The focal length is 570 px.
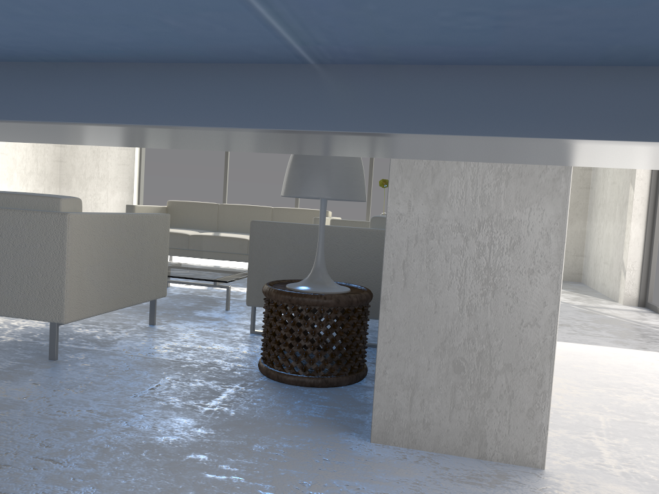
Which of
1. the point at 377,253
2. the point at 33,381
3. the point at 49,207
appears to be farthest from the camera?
the point at 377,253

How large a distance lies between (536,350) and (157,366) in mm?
1468

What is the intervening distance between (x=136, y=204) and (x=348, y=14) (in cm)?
822

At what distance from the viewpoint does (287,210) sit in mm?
5552

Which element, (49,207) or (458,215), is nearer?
(458,215)

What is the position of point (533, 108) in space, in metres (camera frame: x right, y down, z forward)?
(0.10, -0.07, 0.28)

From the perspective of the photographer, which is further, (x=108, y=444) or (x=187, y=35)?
(x=108, y=444)

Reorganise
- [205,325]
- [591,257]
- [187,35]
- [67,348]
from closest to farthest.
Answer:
[187,35] < [67,348] < [205,325] < [591,257]

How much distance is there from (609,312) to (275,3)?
4.86 metres

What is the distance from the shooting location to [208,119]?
32cm

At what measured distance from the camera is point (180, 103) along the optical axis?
0.32m

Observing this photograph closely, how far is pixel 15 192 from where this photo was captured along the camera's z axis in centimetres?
238

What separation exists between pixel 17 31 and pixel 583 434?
1.98 meters

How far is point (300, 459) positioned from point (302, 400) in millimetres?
469

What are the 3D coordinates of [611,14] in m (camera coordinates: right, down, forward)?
(0.10, -0.08, 0.21)

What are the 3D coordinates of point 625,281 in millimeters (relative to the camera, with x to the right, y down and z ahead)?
(2567, 298, 4943)

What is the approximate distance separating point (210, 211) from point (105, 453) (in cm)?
437

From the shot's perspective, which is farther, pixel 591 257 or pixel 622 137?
pixel 591 257

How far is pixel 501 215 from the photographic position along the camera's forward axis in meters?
1.56

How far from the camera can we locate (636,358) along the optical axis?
2964 millimetres

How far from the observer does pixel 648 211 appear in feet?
15.9

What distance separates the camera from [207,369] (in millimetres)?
2293

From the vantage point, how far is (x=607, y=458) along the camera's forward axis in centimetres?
167
